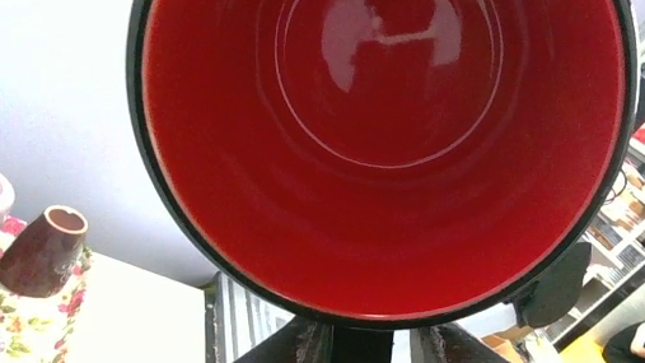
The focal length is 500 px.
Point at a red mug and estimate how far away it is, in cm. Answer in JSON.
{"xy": [384, 112], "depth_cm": 13.4}
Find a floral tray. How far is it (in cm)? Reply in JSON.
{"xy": [19, 333], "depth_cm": 48.1}
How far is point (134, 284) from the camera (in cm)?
63.5
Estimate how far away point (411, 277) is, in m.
0.11
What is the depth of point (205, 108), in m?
0.11
